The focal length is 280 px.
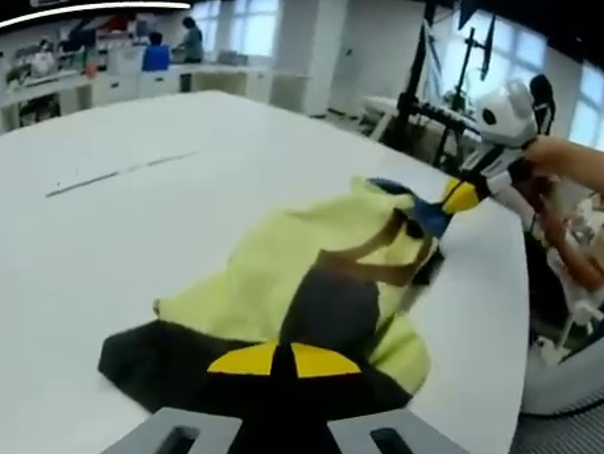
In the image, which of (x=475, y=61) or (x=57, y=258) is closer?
(x=57, y=258)

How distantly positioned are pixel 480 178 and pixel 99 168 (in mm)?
545

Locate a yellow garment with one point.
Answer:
(289, 246)

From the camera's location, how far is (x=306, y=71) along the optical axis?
3690 mm

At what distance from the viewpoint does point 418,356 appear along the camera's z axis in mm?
185

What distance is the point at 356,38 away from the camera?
12.476ft

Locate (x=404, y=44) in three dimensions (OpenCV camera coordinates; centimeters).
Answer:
(161.9, -277.9, 341.8)

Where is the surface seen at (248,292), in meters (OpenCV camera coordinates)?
(-0.039, 0.048, 0.200)

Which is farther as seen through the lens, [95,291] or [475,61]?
[475,61]

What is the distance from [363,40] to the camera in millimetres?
3748

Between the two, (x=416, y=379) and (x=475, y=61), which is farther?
(x=475, y=61)

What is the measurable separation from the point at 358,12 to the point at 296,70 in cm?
159.5

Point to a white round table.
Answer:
(7, 272)

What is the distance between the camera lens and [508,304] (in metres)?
0.267

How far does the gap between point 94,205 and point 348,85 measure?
4.701m

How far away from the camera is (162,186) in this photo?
34.6 centimetres

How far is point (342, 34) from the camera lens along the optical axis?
3.703m

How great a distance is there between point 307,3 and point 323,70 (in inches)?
44.69

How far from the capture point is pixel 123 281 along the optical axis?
205 mm
